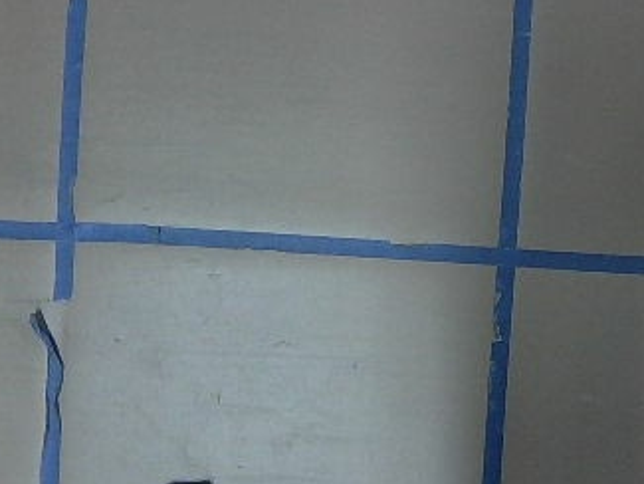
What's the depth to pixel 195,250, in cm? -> 51 centimetres
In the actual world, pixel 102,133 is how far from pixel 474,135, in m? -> 0.20 metres
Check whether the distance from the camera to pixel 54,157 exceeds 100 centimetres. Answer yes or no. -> no
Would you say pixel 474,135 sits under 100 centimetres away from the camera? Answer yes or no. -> yes
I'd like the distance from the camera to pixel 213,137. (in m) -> 0.50 metres
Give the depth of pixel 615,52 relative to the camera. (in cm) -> 47 centimetres
